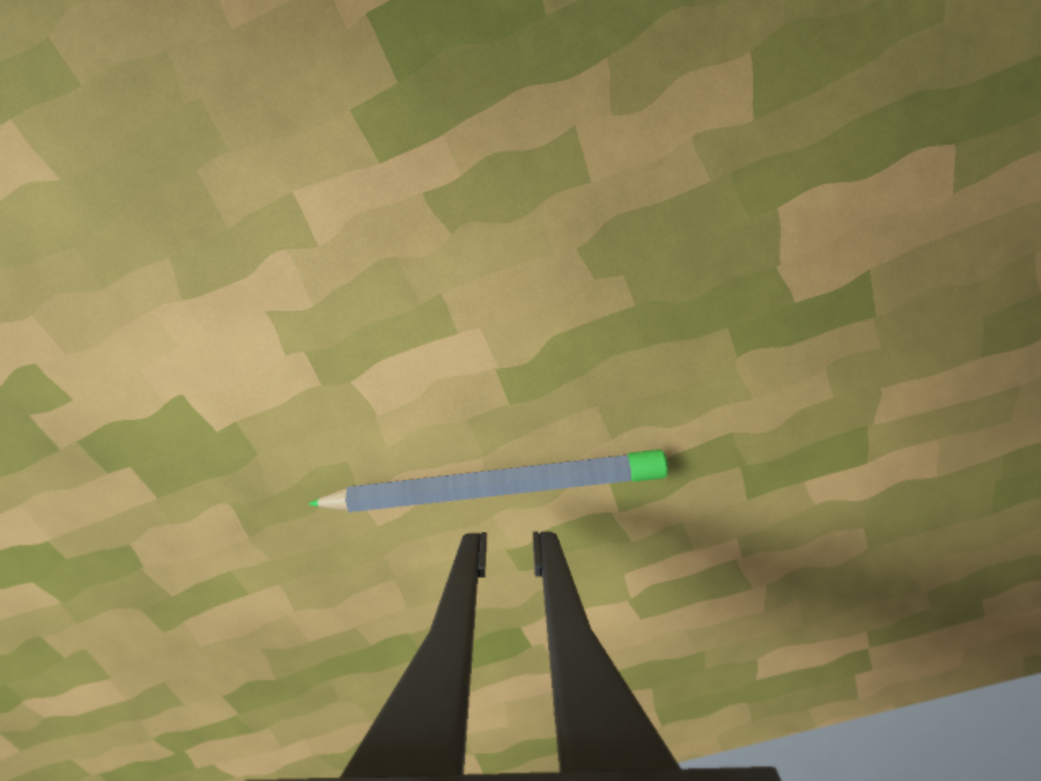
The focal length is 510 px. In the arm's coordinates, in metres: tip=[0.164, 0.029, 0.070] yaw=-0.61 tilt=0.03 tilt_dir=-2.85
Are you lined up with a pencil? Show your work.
Pencil: at (500, 482)
Spot straight below the gripper: (510, 494)
Error right in the picture ~ -0.003 m
Error up in the picture ~ 0.005 m
Picture right, in the arm's axes = (cos(yaw), sin(yaw)) = (cos(-0.61), sin(-0.61)) = (0.820, -0.573)
Picture up, in the arm's axes = (-sin(yaw), cos(yaw)) = (0.573, 0.820)
Move = error right * picture right + error up * picture up = -0.003 * (0.820, -0.573) + 0.005 * (0.573, 0.820) = (0.000, 0.006) m
Target = tip + move = (0.164, 0.029) + (0.000, 0.006) = (0.164, 0.035) m
Length of the move = sqrt(0.000**2 + 0.006**2) = 0.006 m
Lined up (within 0.02 m)? 0.006 < 0.02, so yes
